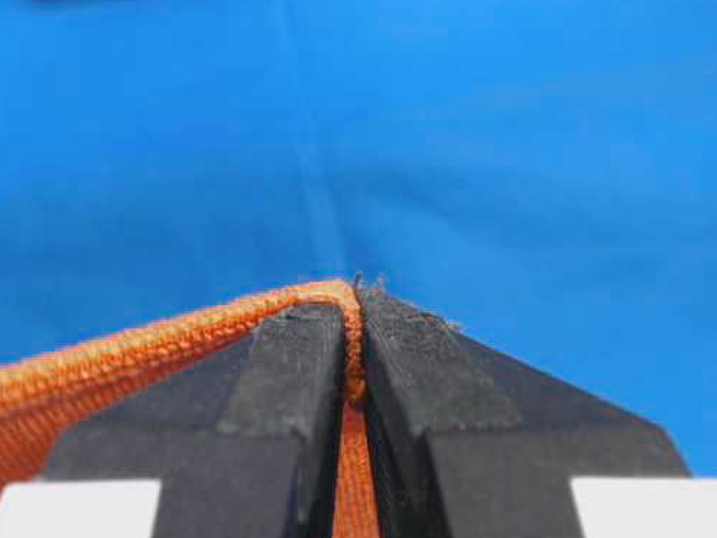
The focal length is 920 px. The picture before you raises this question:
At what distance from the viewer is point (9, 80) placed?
1.309ft

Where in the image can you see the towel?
(45,414)

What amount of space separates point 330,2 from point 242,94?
6.1cm

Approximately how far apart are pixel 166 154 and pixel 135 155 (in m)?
0.01

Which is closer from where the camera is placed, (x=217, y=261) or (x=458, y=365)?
(x=458, y=365)

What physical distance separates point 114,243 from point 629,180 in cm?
20.1

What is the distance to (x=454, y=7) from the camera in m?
0.40

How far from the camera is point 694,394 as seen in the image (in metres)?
0.32

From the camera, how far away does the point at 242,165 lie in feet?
1.21

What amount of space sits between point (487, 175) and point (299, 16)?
0.374 ft

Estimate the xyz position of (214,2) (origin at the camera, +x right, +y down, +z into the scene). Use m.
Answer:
(-0.064, -0.120, 0.409)

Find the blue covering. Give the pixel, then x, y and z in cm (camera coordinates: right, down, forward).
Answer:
[521, 125], at (6.5, -5.7, 37.0)

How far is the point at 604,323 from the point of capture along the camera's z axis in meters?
0.33

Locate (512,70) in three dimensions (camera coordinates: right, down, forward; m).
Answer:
(0.063, -0.082, 0.382)

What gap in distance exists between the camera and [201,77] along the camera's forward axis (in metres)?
0.39

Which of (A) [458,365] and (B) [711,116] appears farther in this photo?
(B) [711,116]

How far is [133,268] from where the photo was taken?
0.35 meters

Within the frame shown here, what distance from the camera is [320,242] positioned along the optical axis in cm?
35.1
